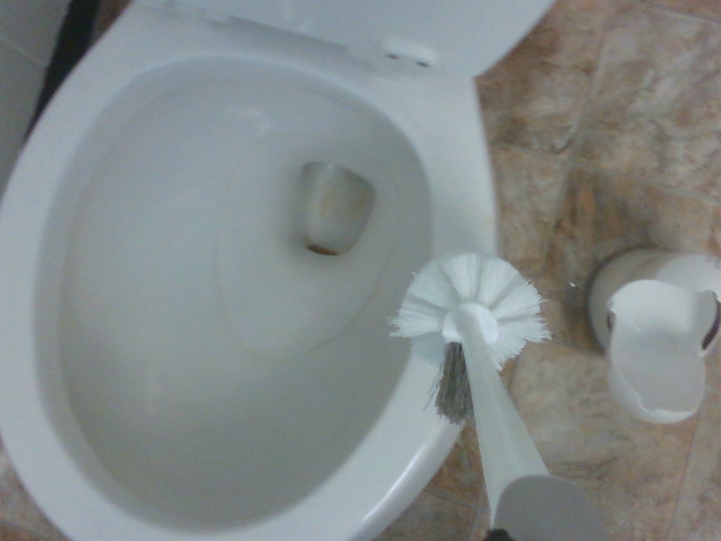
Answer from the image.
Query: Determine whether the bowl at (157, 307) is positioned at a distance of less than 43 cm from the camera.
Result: no
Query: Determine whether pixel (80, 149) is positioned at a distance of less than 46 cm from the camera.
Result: no
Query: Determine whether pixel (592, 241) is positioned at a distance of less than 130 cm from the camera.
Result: yes
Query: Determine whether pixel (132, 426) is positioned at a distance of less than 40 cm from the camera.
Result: no
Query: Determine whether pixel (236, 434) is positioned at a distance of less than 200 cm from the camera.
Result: yes
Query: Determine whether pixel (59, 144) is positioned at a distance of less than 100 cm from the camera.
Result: yes
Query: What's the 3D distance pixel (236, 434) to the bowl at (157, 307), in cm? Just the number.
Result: 13.4
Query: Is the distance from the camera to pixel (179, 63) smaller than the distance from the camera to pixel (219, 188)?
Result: yes
